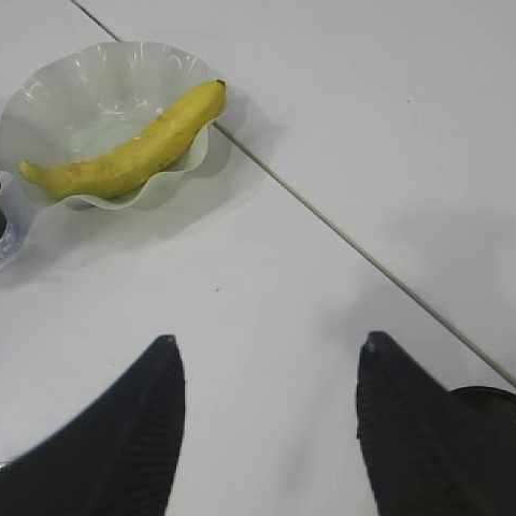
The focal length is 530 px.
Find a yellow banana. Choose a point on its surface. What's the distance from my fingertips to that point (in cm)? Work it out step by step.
Where the fingertips would meet: at (267, 348), depth: about 12.1 cm
Yellow banana: at (120, 171), depth: about 49.5 cm
Ahead = object depth - fingertip depth = 49.5 - 12.1 = 37.4 cm
Right of the fingertips: about -14.1 cm
Down from the fingertips: about -8.8 cm
Distance = sqrt(ahead^2 + right^2 + down^2) = sqrt(37.4^2 + (-14.1)^2 + (-8.8)^2) = 40.9 cm
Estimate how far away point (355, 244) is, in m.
0.466
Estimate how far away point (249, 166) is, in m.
0.529
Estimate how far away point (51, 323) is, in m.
0.450
